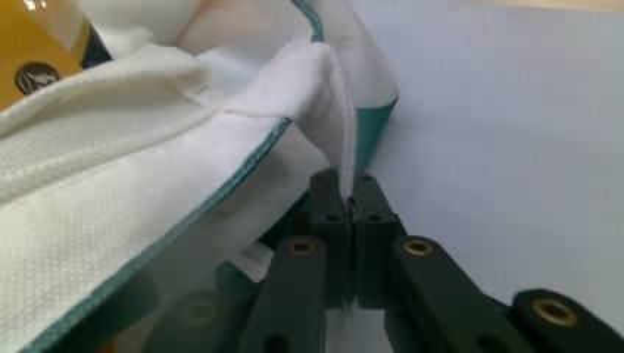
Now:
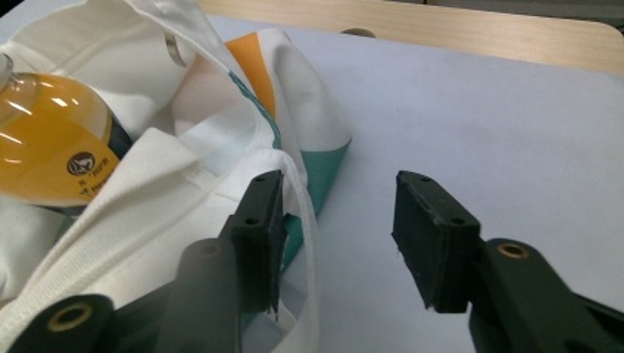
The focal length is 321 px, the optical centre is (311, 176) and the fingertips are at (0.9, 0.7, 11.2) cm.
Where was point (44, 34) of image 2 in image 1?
out of view
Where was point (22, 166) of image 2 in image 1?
out of view
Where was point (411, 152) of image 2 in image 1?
[470, 117]
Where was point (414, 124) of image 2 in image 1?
[472, 85]
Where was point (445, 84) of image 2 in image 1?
[509, 41]
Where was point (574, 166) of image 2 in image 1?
out of view
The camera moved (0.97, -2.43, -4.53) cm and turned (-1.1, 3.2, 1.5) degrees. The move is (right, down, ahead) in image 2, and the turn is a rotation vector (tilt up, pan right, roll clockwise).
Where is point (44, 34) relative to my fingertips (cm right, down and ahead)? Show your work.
Same point in image 1: out of view, so can't triangulate
Estimated depth: about 18.2 cm
Right of the camera: about -15.3 cm
Down from the camera: about -8.1 cm
From the fingertips = (right, down, depth) - fingertips = (-15.3, -8.1, 18.2) - (0.9, 0.7, 11.2) = (-16.2, -8.8, 7.0) cm
Would the fingertips close on that exact spot? no
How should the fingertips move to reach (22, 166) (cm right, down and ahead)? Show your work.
Same point in image 1: out of view, so can't triangulate
Estimated depth: about 12.9 cm
Right of the camera = (x - centre x) * depth / focal length = (22 - 311) * 12.9 / 321 = -11.6 cm
Down from the camera = (y - centre y) * depth / focal length = (166 - 176) * 12.9 / 321 = -0.4 cm
From the fingertips = (right, down, depth) - fingertips = (-11.6, -0.4, 12.9) - (0.9, 0.7, 11.2) = (-12.5, -1.1, 1.7) cm
Would the fingertips close on that exact spot? no
